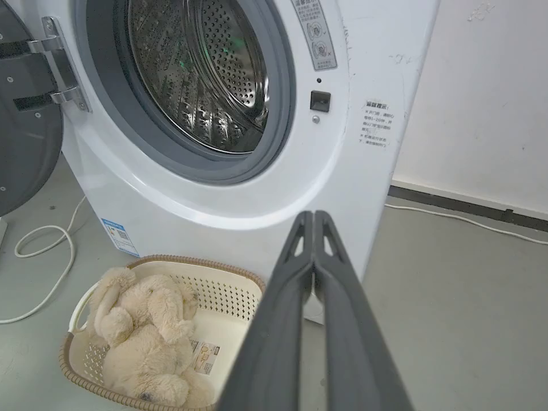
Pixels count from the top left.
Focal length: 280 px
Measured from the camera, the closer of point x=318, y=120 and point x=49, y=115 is point x=318, y=120.
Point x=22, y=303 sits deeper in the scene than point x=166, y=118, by 14 cm.
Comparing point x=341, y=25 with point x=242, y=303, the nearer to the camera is point x=341, y=25.
